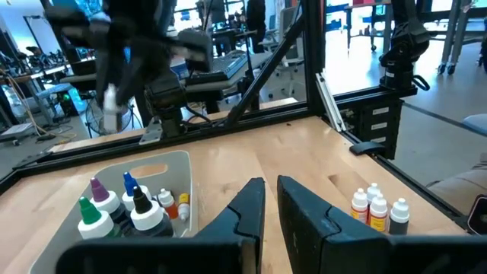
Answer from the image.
If you were aiming the camera, would you swing it right or left to put the white cap at <95, 230> dead centre?
A: left
B: right
Answer: A: left
To keep a napkin apart from the white cap at <95, 230>, which side of the photo, left or right, should it be placed on?
A: left
B: right
Answer: B: right
